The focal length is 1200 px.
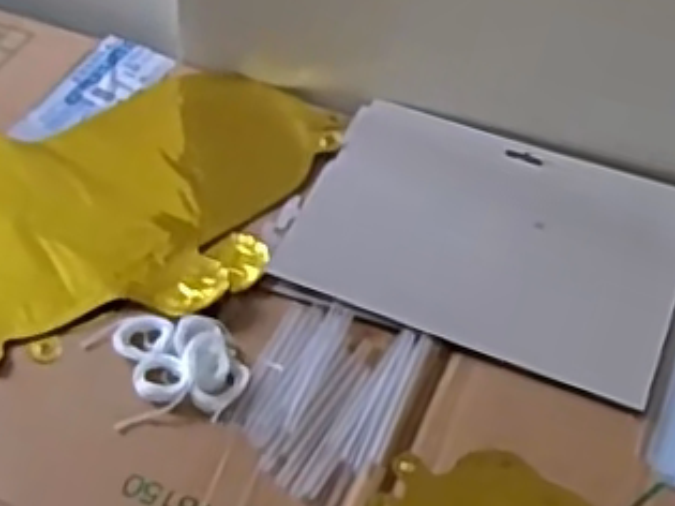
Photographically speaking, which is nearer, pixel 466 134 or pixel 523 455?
pixel 523 455

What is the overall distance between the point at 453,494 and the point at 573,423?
7.5 cm

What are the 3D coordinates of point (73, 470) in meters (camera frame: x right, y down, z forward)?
(-0.117, 0.097, 0.523)

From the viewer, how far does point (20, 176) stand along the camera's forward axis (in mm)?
654

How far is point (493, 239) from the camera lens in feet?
2.16

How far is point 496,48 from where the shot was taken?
71.6 centimetres

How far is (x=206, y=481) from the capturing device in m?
0.53

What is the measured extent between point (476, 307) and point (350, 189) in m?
0.10

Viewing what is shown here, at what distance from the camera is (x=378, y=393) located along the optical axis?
22.34 inches

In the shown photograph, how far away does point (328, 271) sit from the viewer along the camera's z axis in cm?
62.0

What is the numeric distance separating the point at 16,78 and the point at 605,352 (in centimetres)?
38.6

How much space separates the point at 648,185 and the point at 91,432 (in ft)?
1.13

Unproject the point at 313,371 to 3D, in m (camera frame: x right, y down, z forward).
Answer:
(-0.011, 0.057, 0.570)

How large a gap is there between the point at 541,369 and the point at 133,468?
20.3cm

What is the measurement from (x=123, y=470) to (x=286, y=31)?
30.4cm

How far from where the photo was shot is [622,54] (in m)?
0.71

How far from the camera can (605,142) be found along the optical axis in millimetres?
726

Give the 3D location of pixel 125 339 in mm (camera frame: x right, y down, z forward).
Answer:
(-103, 42, 574)

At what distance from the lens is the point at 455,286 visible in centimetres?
62.7
